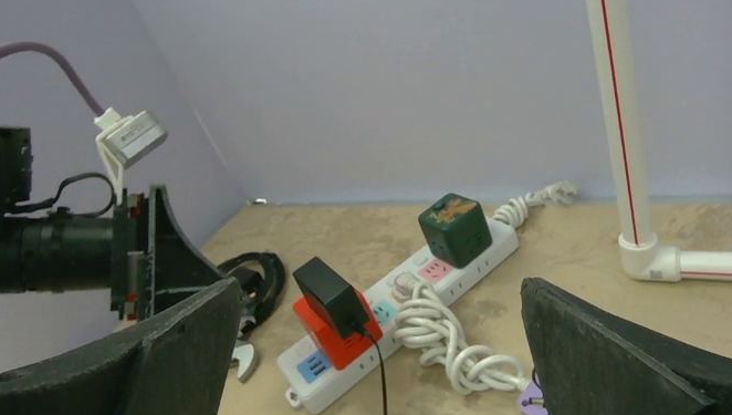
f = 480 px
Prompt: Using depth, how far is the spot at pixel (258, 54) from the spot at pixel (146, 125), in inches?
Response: approx 16.4in

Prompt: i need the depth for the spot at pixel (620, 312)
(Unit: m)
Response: The spot at pixel (620, 312) sits about 0.441m away.

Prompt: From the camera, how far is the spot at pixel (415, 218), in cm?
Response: I'd estimate 69.8cm.

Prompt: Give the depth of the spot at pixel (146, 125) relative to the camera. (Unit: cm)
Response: It's 37.7cm away.

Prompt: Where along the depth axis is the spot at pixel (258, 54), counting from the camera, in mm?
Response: Around 754mm.

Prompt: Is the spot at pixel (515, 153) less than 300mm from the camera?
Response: no

